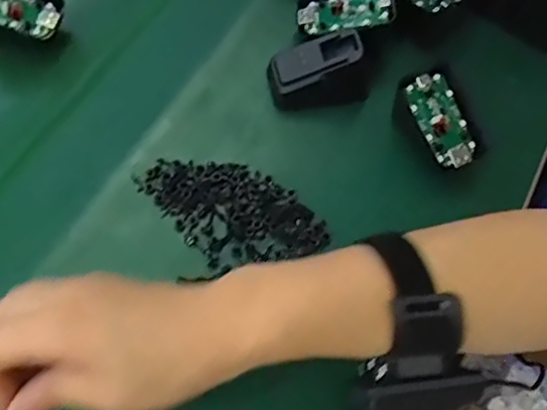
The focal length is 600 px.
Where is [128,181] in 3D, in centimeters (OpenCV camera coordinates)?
(-9.4, -1.5, 38.9)

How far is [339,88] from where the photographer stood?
412 mm

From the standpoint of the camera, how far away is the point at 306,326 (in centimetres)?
27.6

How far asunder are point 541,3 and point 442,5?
0.333 feet

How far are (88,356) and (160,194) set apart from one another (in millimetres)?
149

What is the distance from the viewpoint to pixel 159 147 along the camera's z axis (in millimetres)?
399

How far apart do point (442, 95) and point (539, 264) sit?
0.146 metres

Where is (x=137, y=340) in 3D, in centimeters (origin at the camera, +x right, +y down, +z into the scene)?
(-5.8, 5.8, 25.4)

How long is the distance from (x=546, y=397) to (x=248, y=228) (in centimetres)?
27.3

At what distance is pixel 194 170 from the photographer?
1.286 ft

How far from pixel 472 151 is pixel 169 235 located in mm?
206

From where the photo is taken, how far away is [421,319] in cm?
28.0

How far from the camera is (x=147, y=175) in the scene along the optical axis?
39.0 centimetres

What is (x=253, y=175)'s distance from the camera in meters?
0.396

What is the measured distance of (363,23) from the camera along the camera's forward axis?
1.378 feet

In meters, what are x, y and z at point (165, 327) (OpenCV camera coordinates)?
(-0.046, 0.053, 0.257)

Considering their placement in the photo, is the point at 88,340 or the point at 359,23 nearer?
the point at 88,340

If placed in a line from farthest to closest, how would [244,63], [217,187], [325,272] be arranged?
[244,63] → [217,187] → [325,272]

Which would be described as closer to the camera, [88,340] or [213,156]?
[88,340]

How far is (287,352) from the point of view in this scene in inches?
10.76

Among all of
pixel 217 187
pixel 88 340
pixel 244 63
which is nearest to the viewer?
pixel 88 340

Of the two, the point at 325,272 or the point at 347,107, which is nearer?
the point at 325,272

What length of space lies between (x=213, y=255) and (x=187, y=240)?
1.9 cm
